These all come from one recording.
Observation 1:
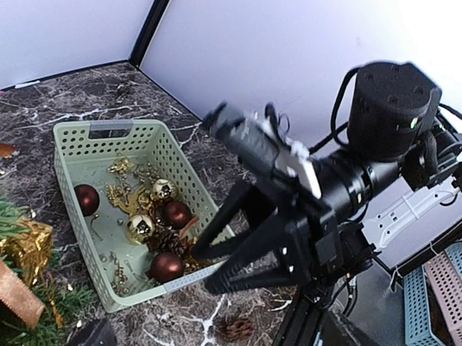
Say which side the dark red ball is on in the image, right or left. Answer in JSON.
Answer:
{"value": "left"}
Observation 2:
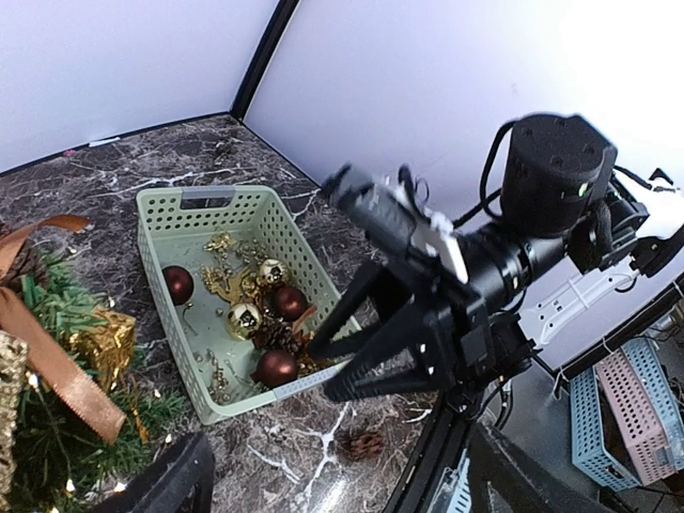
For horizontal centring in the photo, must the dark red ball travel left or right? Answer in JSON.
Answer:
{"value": "right"}
